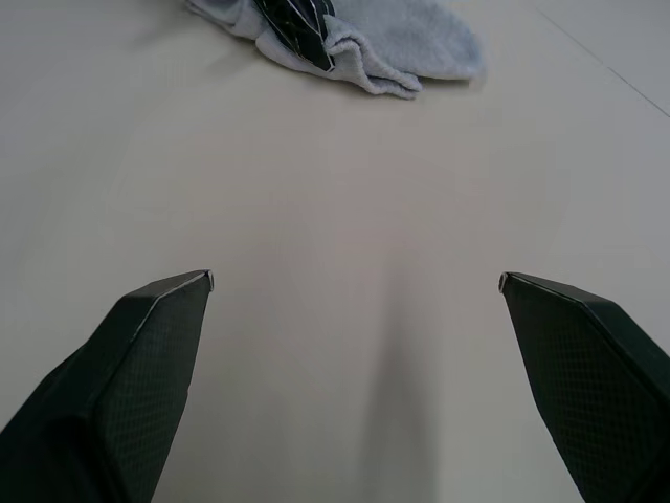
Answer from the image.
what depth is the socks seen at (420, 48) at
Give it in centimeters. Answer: The camera is 24.6 cm from the socks seen at (420, 48).
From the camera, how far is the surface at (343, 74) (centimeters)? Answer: Roughly 22.2 cm.
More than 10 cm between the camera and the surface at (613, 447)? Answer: No.
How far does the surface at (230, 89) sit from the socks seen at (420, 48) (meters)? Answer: Roughly 0.119 m in a straight line.
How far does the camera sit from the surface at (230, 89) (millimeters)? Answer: Roughly 204 mm.
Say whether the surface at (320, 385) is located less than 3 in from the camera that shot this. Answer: No.
